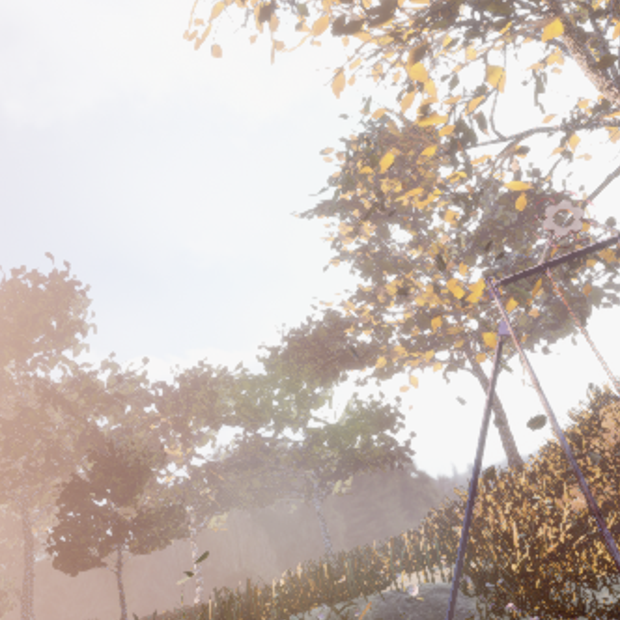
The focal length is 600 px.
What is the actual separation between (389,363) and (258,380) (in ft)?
34.7

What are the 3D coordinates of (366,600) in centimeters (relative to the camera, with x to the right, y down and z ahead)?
(128, 693, 1533)

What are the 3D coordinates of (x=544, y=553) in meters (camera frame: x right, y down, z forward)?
(6.54, 6.79, 18.28)

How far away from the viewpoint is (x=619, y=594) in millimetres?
13498

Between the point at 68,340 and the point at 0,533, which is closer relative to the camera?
the point at 68,340

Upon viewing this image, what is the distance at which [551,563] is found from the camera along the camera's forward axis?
16720 mm

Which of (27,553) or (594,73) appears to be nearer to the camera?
(594,73)

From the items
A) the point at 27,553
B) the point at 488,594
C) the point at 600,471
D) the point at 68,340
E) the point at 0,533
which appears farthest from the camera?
the point at 0,533

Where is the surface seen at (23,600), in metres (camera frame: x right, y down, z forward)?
(-20.05, 19.92, 41.90)

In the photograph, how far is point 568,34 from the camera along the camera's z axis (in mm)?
24067

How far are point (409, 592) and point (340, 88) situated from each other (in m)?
17.8

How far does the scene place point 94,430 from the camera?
136 feet

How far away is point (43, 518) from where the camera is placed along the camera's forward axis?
69.3 meters

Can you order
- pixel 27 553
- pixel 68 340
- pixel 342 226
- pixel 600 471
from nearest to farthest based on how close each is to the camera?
pixel 600 471
pixel 27 553
pixel 68 340
pixel 342 226

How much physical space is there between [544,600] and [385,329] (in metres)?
29.5

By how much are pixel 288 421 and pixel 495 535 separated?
31.4 meters

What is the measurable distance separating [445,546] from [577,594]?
777 centimetres

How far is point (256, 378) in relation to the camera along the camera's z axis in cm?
4860

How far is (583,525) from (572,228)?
549 inches

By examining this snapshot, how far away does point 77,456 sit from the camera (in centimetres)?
4195

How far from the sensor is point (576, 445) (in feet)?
81.9

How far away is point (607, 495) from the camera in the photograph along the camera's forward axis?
2206cm

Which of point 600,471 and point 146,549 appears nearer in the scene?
point 600,471
